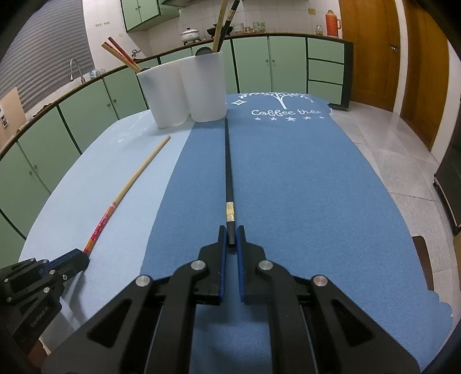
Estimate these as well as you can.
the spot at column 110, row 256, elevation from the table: 0.00 m.
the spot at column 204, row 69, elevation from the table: 0.10 m.
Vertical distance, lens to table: 0.12 m.
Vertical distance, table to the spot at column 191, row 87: 0.07 m.
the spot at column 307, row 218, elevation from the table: 0.00 m.
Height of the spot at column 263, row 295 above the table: 0.05 m.
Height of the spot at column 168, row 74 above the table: 0.10 m.
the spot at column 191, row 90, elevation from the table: 0.06 m.
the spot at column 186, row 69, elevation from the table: 0.10 m.
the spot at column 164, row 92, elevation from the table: 0.07 m.
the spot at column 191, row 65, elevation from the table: 0.11 m.
